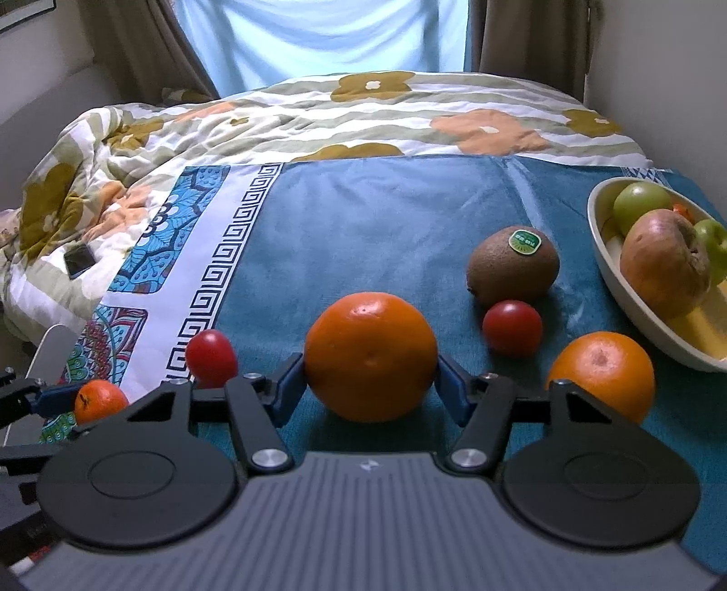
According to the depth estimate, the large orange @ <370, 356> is 12 cm from the camera.
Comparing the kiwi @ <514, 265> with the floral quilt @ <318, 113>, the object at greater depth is the floral quilt.
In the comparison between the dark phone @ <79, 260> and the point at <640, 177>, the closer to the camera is the point at <640, 177>.
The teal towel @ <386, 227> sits 26 cm from the camera.
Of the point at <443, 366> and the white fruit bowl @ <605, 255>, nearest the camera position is the point at <443, 366>.
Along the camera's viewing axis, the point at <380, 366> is 12 cm out.
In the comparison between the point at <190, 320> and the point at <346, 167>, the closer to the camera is the point at <190, 320>.
